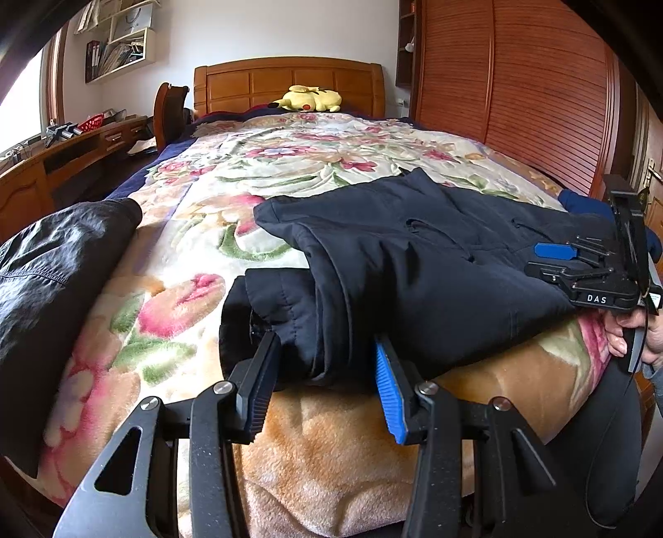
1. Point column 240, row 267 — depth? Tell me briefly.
240mm or so.
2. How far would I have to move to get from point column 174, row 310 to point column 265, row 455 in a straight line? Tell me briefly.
Roughly 139mm in a straight line.
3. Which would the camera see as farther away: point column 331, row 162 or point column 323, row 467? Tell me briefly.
My answer is point column 331, row 162.
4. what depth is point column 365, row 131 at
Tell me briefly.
Looks like 1163mm.
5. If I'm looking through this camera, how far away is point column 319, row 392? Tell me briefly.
123mm or so.
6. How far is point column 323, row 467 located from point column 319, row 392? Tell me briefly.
Roughly 40mm.
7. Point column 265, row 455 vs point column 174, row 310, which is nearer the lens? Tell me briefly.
Point column 265, row 455, by the look of it.
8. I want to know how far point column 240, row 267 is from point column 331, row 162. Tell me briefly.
Best guess: 434mm.
